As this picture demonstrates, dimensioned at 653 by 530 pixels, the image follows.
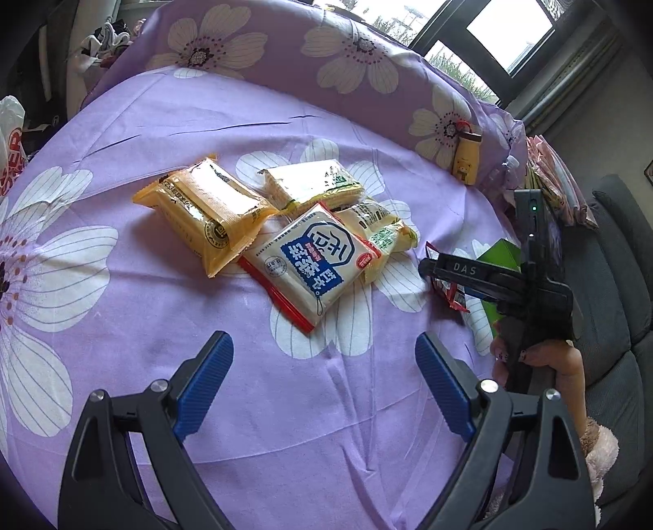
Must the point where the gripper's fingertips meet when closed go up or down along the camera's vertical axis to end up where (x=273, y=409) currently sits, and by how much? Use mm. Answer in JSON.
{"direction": "down", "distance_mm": 51}

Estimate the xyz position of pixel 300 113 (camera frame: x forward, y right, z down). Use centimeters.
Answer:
(34.3, -4.1, -24.4)

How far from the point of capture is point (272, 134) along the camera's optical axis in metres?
0.267

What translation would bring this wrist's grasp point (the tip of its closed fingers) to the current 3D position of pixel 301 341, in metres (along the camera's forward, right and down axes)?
(0.034, -0.017, 0.016)

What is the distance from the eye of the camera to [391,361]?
7.36 inches

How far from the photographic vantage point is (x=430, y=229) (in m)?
0.327

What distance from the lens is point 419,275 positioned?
259 millimetres

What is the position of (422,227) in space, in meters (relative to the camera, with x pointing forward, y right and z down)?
(0.320, 0.129, -0.053)

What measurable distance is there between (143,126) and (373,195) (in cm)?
28.8

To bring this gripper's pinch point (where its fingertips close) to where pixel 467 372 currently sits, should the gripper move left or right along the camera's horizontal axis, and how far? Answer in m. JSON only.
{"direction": "right", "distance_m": 0.052}

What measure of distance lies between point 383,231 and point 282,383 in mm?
164

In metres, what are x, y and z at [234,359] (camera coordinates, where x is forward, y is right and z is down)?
(0.137, -0.056, 0.057)

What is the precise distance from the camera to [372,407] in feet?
0.515

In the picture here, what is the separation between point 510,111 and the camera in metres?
0.986

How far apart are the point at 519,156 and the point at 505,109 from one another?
961 millimetres

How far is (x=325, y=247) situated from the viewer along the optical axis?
0.194 meters

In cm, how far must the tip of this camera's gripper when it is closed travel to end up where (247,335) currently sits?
5.5

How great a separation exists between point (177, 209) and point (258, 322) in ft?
0.306

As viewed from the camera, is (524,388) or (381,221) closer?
(524,388)

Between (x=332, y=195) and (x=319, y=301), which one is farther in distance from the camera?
(x=332, y=195)

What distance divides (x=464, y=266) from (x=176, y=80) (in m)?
0.447

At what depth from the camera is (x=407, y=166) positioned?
0.404 meters

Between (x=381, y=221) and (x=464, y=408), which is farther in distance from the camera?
(x=381, y=221)

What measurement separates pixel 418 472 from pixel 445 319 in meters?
0.159

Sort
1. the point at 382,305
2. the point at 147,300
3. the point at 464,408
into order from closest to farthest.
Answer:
the point at 464,408, the point at 147,300, the point at 382,305

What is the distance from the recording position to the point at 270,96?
337mm

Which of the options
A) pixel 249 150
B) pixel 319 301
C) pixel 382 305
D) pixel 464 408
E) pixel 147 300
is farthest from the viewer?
pixel 249 150
